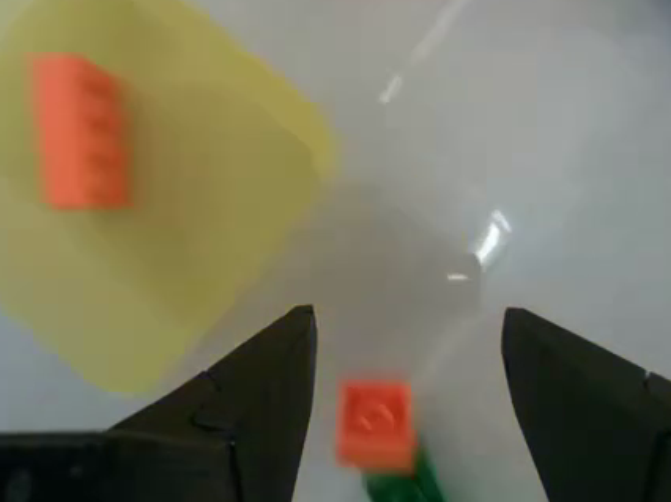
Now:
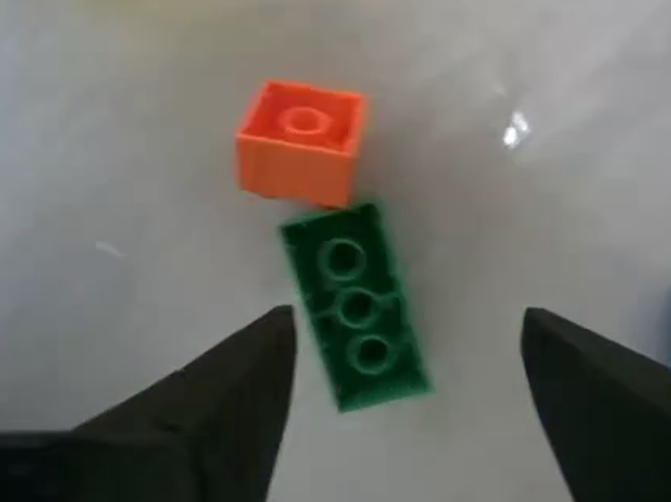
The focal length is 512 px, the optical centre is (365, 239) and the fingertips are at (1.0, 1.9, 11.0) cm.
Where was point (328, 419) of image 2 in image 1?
out of view
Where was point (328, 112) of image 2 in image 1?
[389, 406]
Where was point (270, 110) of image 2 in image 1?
[352, 411]
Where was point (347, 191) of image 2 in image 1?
[411, 463]
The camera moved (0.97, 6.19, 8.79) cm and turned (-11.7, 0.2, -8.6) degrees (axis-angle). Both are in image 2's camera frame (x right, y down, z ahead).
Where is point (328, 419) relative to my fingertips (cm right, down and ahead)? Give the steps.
Same point in image 1: out of view, so can't triangulate
Depth ≈ 18.7 cm
Right of the camera = (x - centre x) * depth / focal length = (328 - 365) * 18.7 / 512 = -1.4 cm
Down from the camera = (y - centre y) * depth / focal length = (419 - 239) * 18.7 / 512 = 6.6 cm
Offset = (right, down, depth) - fingertips = (-1.4, 6.6, 18.7) - (1.0, 1.9, 11.0) = (-2.4, 4.7, 7.7) cm
Between the fingers? no
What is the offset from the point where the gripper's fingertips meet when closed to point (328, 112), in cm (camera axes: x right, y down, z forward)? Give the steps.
Same point in image 1: (389, 406)
Lens distortion: small
Corrected for the turn = (389, 406) rotated by (11.7, -0.2, 8.6) degrees = (370, 298)
Parallax in y = 298 - 112 = 186 px
Pixels from centre = 298 - 239 = 59 px
Depth = (focal length * move down - pixels from centre * move ahead) / parallax = (512 * 6.19 - 59 * 8.79) / 186 = (3169.28 - 518.61) / 186 = 2650.67 / 186 = 14.3 cm
Right of the camera = (x - centre x) * depth / focal length = (328 - 365) * 14.3 / 512 = -1.0 cm
Down from the camera = (y - centre y) * depth / focal length = (112 - 239) * 14.3 / 512 = -3.5 cm
Offset = (right, down, depth) - fingertips = (-1.0, -3.5, 14.3) - (1.0, 1.9, 11.0) = (-2.0, -5.4, 3.3) cm
Between the fingers? no
